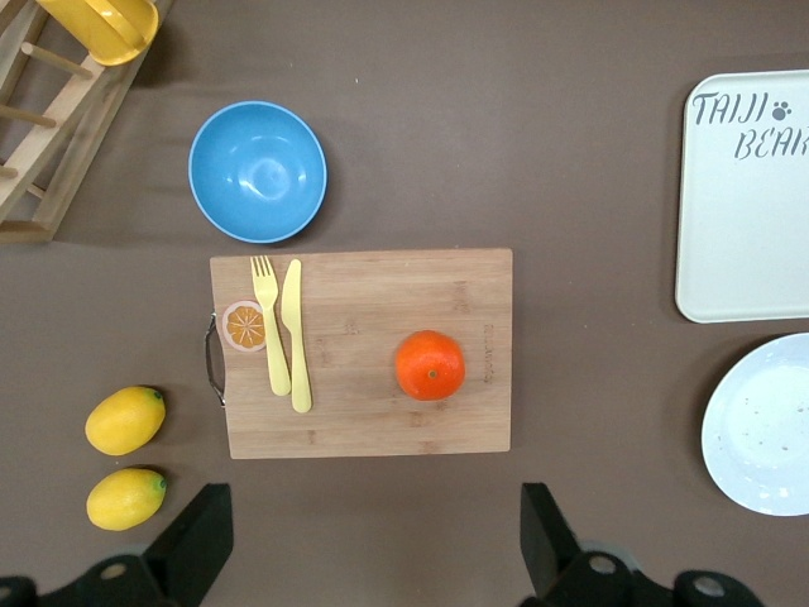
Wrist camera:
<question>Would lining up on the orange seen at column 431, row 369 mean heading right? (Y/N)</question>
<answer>Y.</answer>
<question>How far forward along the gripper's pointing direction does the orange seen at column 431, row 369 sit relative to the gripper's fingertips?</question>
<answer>The orange seen at column 431, row 369 is 12.9 in ahead.</answer>
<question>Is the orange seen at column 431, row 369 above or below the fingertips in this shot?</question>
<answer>In the shot, the orange seen at column 431, row 369 is above the fingertips.</answer>
